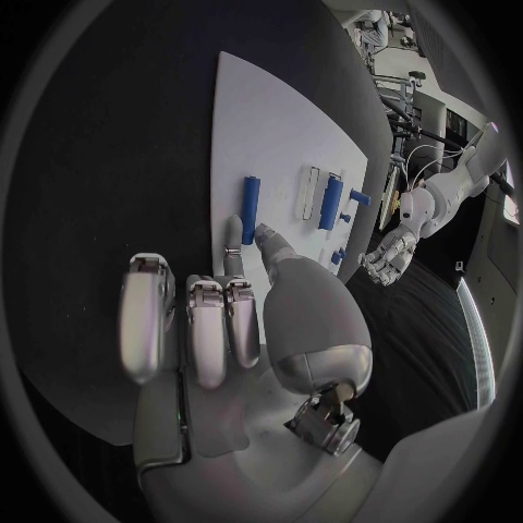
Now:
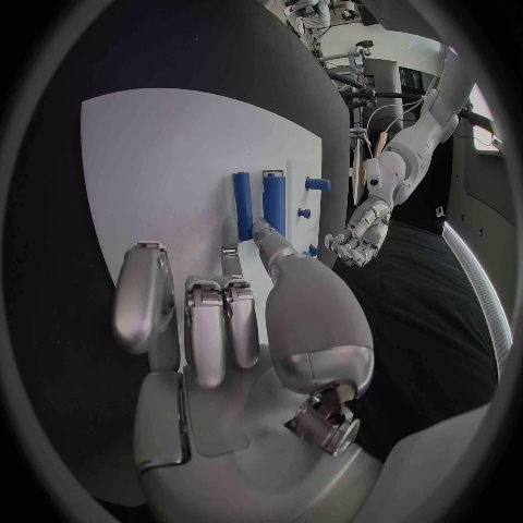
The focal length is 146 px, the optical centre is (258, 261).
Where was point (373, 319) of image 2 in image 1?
[374, 343]
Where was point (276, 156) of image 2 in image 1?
[335, 163]
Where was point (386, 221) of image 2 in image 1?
[411, 251]
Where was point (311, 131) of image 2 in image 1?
[361, 150]
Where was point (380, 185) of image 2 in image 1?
[411, 219]
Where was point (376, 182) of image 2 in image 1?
[408, 215]
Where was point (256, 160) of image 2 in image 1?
[324, 162]
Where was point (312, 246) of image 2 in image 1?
[342, 249]
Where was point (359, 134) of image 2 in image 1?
[397, 162]
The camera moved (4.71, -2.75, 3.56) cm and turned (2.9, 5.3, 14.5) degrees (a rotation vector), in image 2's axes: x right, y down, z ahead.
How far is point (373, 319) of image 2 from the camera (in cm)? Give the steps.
Match in image 1: (374, 343)
Lens distortion: too large to triangulate
Estimated depth ≈ 70.7 cm
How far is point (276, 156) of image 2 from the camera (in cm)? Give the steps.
Match in image 1: (335, 163)
Lens distortion: too large to triangulate
Estimated depth ≈ 17.3 cm
